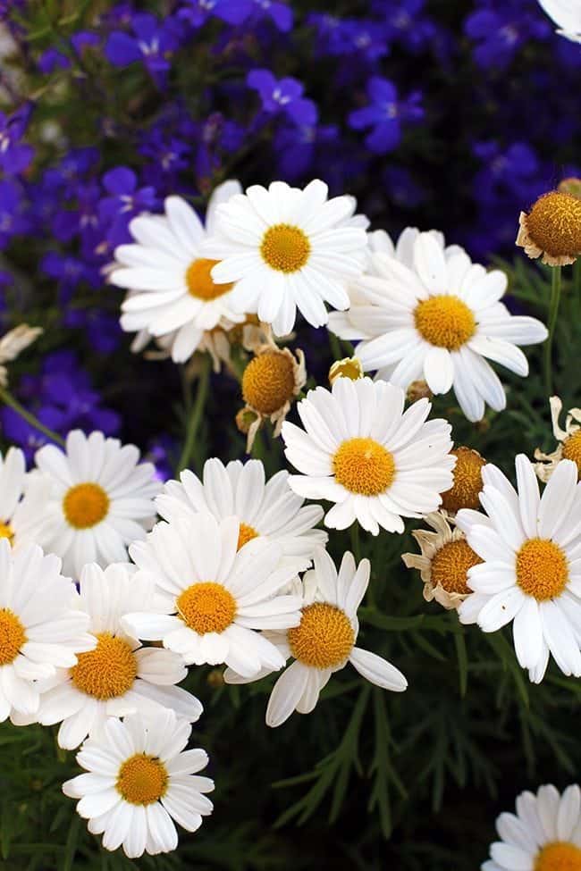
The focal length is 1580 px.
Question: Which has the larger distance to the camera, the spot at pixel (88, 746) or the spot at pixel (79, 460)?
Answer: spot at pixel (79, 460)

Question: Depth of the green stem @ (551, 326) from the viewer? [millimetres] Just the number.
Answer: 336

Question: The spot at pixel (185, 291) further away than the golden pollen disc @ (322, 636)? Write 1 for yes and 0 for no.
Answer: 1

